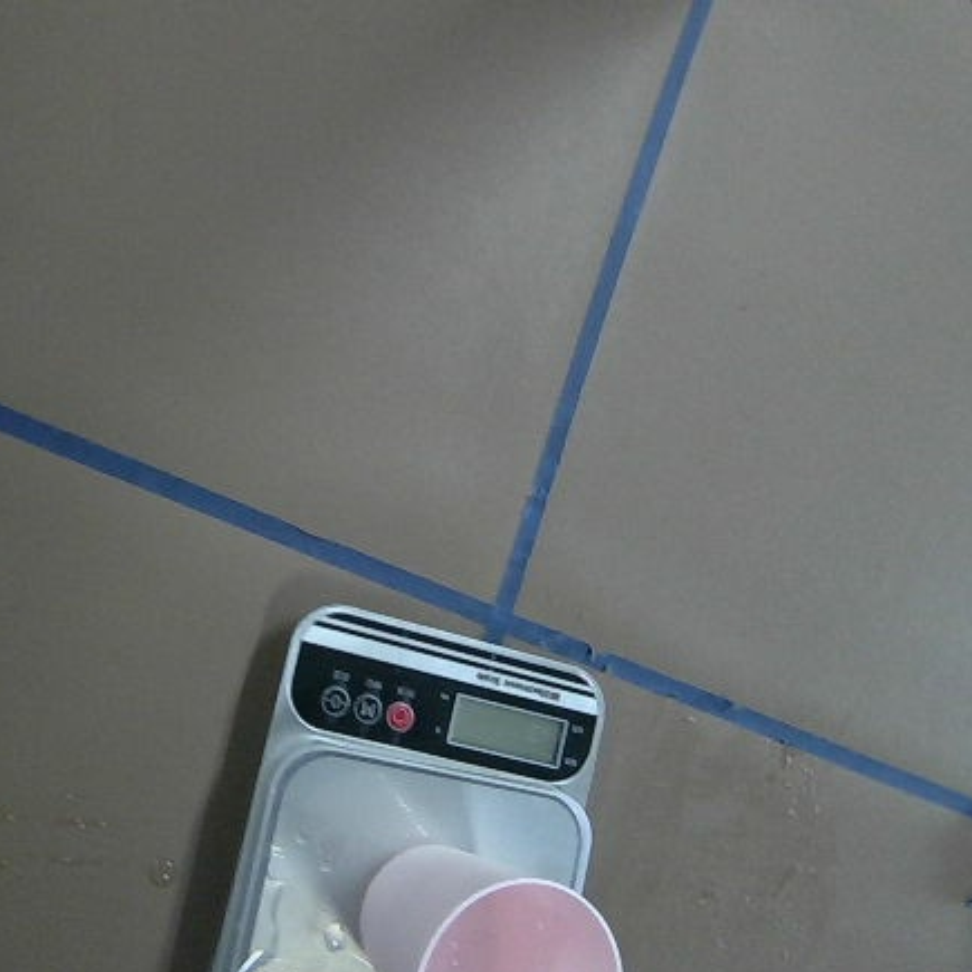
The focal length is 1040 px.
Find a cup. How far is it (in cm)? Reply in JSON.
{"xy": [497, 961], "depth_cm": 39.9}
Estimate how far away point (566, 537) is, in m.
0.479
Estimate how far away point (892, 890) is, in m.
0.536
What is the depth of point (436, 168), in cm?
45.9
